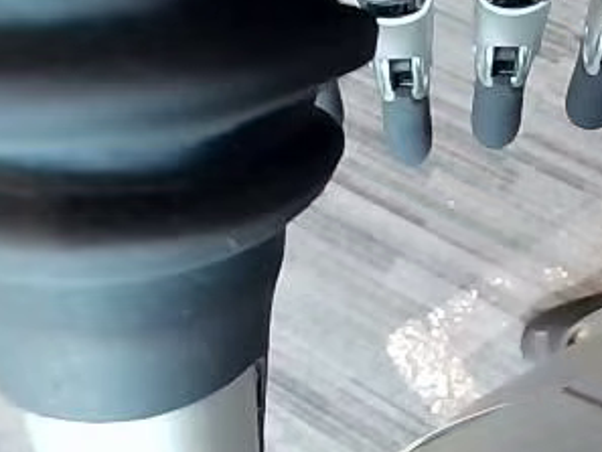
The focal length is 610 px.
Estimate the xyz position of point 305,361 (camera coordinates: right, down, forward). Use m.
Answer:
(0.006, 0.139, 0.643)

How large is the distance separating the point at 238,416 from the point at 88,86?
0.045 metres

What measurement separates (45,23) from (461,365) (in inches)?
22.67

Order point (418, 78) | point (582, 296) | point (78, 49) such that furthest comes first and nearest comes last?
1. point (582, 296)
2. point (418, 78)
3. point (78, 49)

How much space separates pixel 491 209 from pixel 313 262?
0.191 m

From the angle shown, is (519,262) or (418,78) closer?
(418,78)

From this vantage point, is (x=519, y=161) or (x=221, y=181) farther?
(x=519, y=161)

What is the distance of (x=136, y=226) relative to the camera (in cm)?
5.8

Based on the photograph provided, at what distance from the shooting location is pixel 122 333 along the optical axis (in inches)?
2.57

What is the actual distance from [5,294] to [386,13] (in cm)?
9.9

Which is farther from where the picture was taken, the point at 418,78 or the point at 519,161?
the point at 519,161

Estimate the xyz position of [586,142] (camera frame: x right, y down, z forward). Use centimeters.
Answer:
(25.9, -7.6, 51.8)

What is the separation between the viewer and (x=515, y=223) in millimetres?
547

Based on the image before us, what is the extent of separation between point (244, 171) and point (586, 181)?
20.87 inches

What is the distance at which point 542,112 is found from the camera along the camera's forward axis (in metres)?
0.532

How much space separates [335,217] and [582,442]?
19.36 inches

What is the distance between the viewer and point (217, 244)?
0.061m

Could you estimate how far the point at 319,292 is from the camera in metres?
0.633

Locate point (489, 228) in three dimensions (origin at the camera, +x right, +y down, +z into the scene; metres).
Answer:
(0.178, 0.002, 0.557)

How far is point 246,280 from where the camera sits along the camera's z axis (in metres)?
0.069

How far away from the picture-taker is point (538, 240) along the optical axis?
0.539 metres

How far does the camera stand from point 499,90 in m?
0.193

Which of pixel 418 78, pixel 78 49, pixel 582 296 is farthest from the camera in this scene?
pixel 582 296
